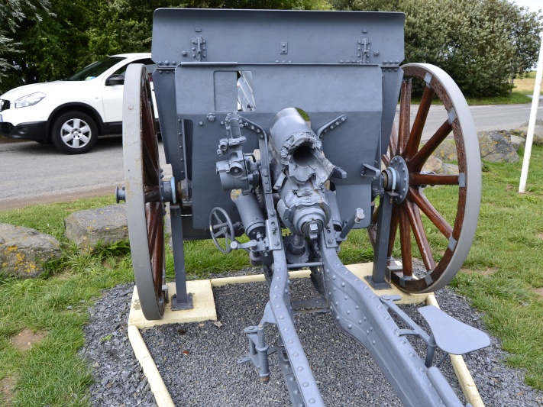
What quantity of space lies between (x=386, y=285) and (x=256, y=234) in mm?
1618

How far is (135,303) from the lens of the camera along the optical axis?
11.8 feet

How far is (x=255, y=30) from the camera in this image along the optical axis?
3109 millimetres

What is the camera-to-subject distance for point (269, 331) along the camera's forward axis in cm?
338

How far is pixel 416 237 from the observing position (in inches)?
142

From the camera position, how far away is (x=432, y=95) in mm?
3446

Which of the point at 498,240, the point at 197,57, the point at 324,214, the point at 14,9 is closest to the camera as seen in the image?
the point at 324,214

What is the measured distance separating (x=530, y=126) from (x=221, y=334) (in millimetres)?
5568

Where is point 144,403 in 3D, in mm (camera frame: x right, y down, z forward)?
(-699, 1103, 2729)

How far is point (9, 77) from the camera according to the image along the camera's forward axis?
1166 cm

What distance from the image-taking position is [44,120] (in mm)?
8401

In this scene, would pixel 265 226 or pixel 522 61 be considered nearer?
pixel 265 226

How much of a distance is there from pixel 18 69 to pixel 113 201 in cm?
792

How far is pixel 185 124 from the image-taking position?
3.01 metres

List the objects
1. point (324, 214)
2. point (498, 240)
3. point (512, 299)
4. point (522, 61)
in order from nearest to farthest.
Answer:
point (324, 214) < point (512, 299) < point (498, 240) < point (522, 61)

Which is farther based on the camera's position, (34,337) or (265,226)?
(34,337)

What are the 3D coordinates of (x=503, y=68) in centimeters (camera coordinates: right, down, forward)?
(1034, -602, 2213)

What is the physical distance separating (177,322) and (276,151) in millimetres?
1531

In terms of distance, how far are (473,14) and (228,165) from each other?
23.3 meters

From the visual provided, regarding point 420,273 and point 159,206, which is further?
point 420,273

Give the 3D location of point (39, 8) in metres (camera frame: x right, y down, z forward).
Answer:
(-5.30, -4.45, 11.28)

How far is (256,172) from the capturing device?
2742 mm

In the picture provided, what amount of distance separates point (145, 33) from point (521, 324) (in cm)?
1134
